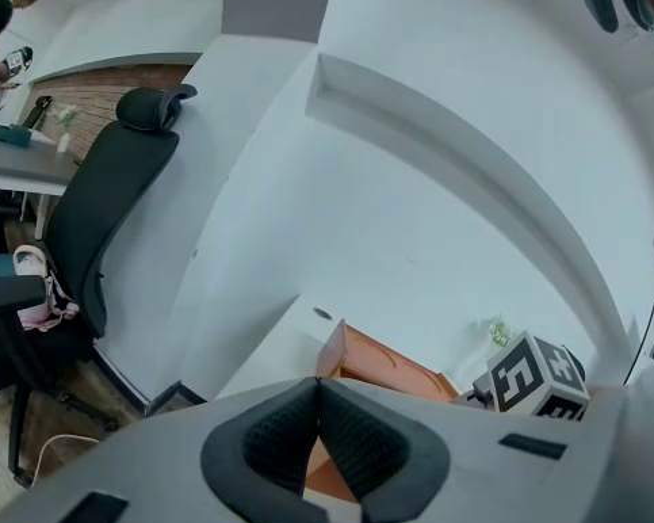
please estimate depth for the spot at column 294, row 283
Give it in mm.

Approximately 717 mm.

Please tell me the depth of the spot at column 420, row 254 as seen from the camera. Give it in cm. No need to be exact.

Approximately 70 cm.

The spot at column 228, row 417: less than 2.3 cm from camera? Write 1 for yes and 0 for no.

0

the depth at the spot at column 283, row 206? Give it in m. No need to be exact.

Approximately 0.71 m.

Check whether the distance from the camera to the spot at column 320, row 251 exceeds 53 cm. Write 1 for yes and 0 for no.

1

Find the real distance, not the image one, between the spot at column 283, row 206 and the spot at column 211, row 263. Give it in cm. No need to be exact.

Approximately 32 cm.

